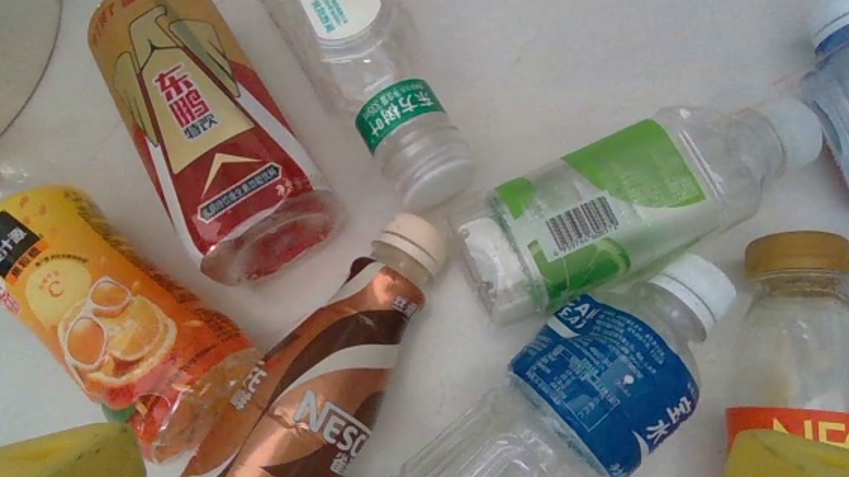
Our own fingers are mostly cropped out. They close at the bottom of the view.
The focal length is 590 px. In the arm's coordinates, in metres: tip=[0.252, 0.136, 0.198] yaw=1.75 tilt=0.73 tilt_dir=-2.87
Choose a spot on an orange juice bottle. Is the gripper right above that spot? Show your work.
Orange juice bottle: pixel (137, 342)
Spot straight below the gripper: (459, 424)
Offset right in the image ≈ -0.126 m
Offset up in the image ≈ 0.031 m
Image right, in the arm's axes = (cos(yaw), sin(yaw)) = (cos(1.75), sin(1.75)) = (-0.178, 0.984)
Image up, in the arm's axes = (-sin(yaw), cos(yaw)) = (-0.984, -0.178)
Move = offset right · image right + offset up · image up = -0.126 · (-0.178, 0.984) + 0.031 · (-0.984, -0.178) = (-0.008, -0.130) m
New position = tip + move = (0.252, 0.136) + (-0.008, -0.130) = (0.244, 0.006) m
Distance to move = √((-0.008)² + (-0.130)²) = 0.130 m
Lined up (within 0.02 m)? 0.130 ≥ 0.02, so no
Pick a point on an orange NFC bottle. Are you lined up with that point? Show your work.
Orange NFC bottle: pixel (813, 379)
Spot straight below the gripper: (459, 424)
Offset right in the image ≈ 0.131 m
Offset up in the image ≈ 0.017 m
Image right, in the arm's axes = (cos(yaw), sin(yaw)) = (cos(1.75), sin(1.75)) = (-0.178, 0.984)
Image up, in the arm's axes = (-sin(yaw), cos(yaw)) = (-0.984, -0.178)
Move = offset right · image right + offset up · image up = 0.131 · (-0.178, 0.984) + 0.017 · (-0.984, -0.178) = (-0.040, 0.126) m
New position = tip + move = (0.252, 0.136) + (-0.040, 0.126) = (0.212, 0.262) m
Distance to move = √((-0.040)² + 0.126²) = 0.132 m
Lined up (within 0.02 m)? 0.132 ≥ 0.02, so no
